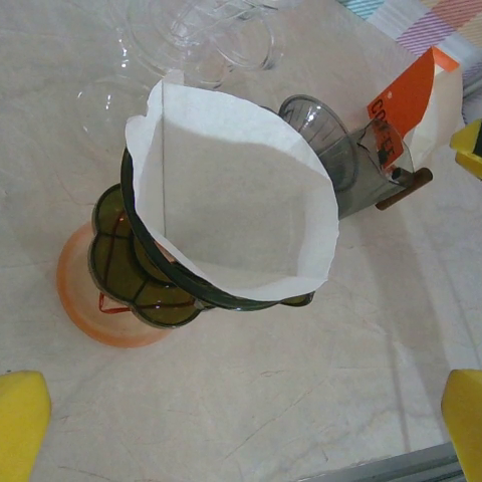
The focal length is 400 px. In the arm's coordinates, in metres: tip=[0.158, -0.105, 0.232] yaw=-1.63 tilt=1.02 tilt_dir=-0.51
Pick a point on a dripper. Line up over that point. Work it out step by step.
Dripper: at (143, 281)
Spot straight below the gripper: (49, 408)
Gap right in the picture ≈ 0.019 m
Gap up in the picture ≈ 0.065 m
Picture right, in the arm's axes = (cos(yaw), sin(yaw)) = (cos(-1.63), sin(-1.63)) = (-0.059, -0.998)
Picture up, in the arm's axes = (-sin(yaw), cos(yaw)) = (0.998, -0.059)
Move = gap right × picture right + gap up × picture up = 0.019 × (-0.059, -0.998) + 0.065 × (0.998, -0.059) = (0.064, -0.023) m
Target = tip + move = (0.158, -0.105) + (0.064, -0.023) = (0.222, -0.128) m
Distance to move = √(0.064² + (-0.023)²) = 0.068 m
Lined up already (within 0.02 m)? 0.068 ≥ 0.02, so no
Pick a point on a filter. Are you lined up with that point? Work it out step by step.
Filter: at (238, 200)
Spot straight below the gripper: (49, 408)
Gap right in the picture ≈ 0.048 m
Gap up in the picture ≈ 0.102 m
Picture right, in the arm's axes = (cos(yaw), sin(yaw)) = (cos(-1.63), sin(-1.63)) = (-0.059, -0.998)
Picture up, in the arm's axes = (-sin(yaw), cos(yaw)) = (0.998, -0.059)
Move = gap right × picture right + gap up × picture up = 0.048 × (-0.059, -0.998) + 0.102 × (0.998, -0.059) = (0.099, -0.054) m
Target = tip + move = (0.158, -0.105) + (0.099, -0.054) = (0.257, -0.159) m
Distance to move = √(0.099² + (-0.054)²) = 0.113 m
Lined up (within 0.02 m)? 0.113 ≥ 0.02, so no
